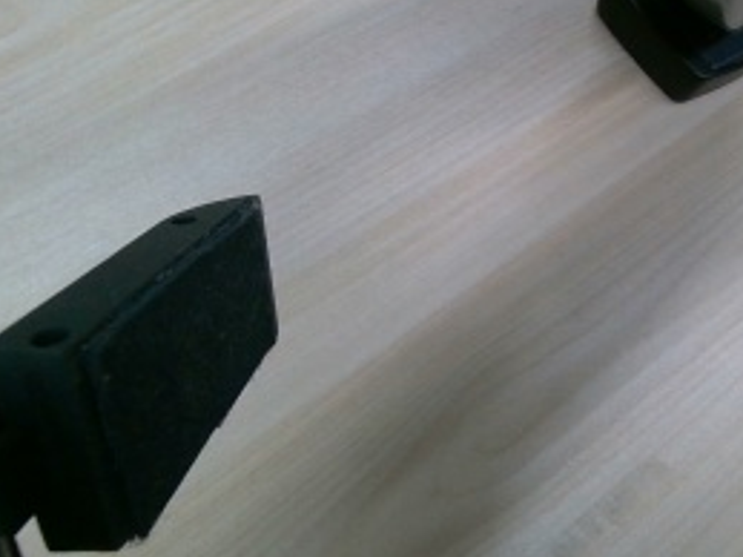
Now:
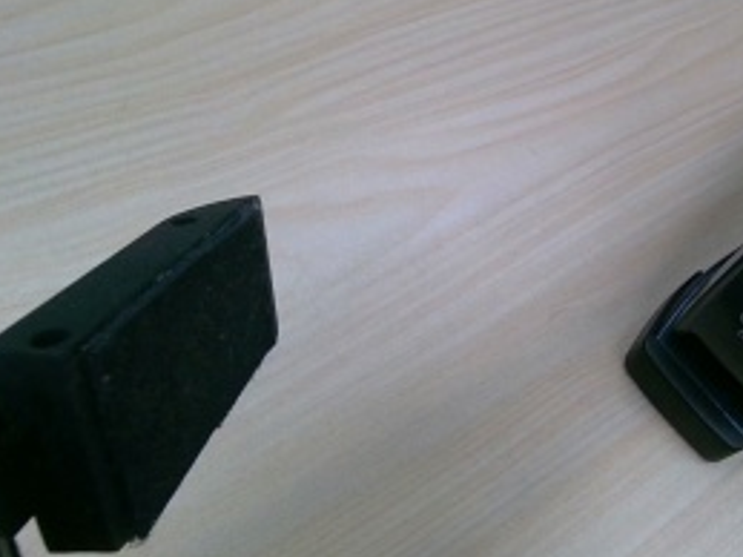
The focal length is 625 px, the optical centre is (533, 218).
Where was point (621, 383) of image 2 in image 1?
[599, 37]
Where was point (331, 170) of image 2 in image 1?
out of view
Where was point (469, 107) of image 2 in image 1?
out of view
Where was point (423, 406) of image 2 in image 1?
[394, 54]
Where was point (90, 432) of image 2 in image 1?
on the gripper
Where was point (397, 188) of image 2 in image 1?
out of view
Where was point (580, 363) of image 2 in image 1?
[557, 18]
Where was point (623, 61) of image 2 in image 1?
out of view
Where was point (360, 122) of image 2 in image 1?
out of view
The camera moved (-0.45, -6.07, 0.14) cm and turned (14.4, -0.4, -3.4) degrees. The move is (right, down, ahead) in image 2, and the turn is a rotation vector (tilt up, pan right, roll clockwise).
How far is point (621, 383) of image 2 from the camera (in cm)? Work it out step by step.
In image 1: (599, 37)
Lens distortion: small
Without the rotation = (599, 37) rotated by (-14.4, 0.4, 3.4) degrees = (606, 203)
Shift in y = 203 − 383 = -180 px
Pixels from centre = 203 − 218 = -15 px
Depth = (focal length × move down − pixels from centre × move ahead) ÷ shift = (625 × (-6.07) − (-15) × 0.14) ÷ (-180) = (-3793.75 − (-2.1)) ÷ (-180) = -3791.65 ÷ (-180) = 21.1 cm
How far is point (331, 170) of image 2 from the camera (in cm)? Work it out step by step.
In image 1: out of view, so can't triangulate
Depth by eye ≈ 22.2 cm
